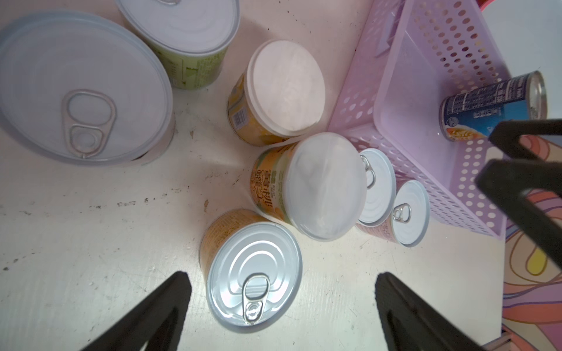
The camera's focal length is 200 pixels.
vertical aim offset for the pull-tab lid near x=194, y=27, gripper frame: 10.9 cm up.
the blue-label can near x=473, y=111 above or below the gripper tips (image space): Above.
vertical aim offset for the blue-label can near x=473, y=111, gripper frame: 2.4 cm up.
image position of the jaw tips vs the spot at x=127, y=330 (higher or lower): Higher.
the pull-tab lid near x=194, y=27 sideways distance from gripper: 5.6 cm to the left.
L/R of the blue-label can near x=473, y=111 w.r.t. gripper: Right.
